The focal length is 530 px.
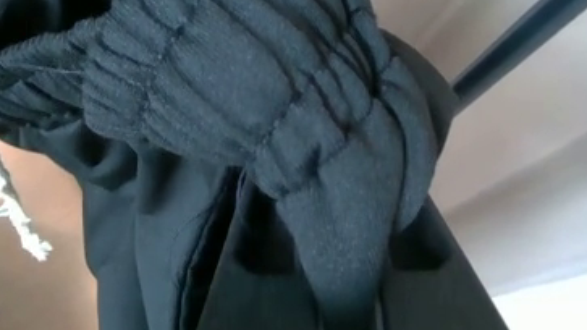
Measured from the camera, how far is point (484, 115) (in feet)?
2.092

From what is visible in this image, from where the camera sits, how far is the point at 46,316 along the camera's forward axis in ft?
3.777

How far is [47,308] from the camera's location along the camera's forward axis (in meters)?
1.158

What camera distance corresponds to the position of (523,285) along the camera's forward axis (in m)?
0.737

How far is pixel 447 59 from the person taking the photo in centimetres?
61.8

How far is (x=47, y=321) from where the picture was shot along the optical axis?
114.8 cm

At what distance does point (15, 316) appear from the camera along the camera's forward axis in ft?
3.716

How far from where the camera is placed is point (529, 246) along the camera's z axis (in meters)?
0.692
